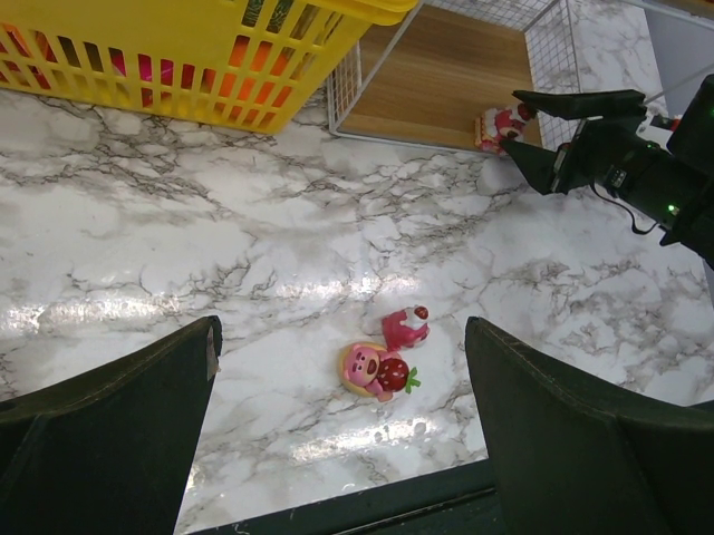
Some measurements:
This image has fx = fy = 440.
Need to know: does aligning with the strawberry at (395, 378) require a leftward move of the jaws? No
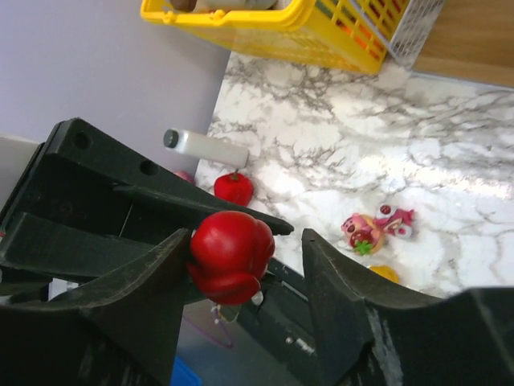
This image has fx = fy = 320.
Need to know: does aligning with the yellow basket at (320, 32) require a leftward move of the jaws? No
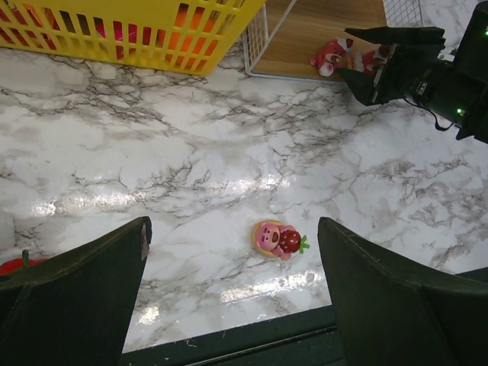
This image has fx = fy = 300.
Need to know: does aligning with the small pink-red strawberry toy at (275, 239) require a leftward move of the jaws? No
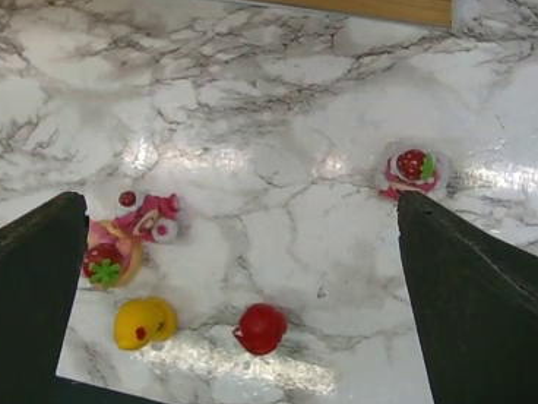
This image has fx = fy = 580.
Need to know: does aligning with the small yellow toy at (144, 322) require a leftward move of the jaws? Yes
